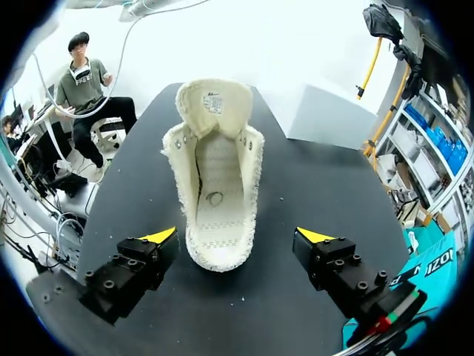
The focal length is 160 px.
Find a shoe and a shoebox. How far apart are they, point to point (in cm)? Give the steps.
Shoe: pixel (215, 179), depth ≈ 22.9 cm
Shoebox: pixel (326, 111), depth ≈ 29.4 cm
Offset across the image ≈ 27.9 cm
Depth offset = 29.4 - 22.9 = 6.5 cm
Straight-line distance = √(offset across the image² + depth offset²) = √(27.9² + 6.5²) = 28.6 cm
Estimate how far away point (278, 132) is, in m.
0.361
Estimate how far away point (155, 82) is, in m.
1.210
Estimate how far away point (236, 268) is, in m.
0.160
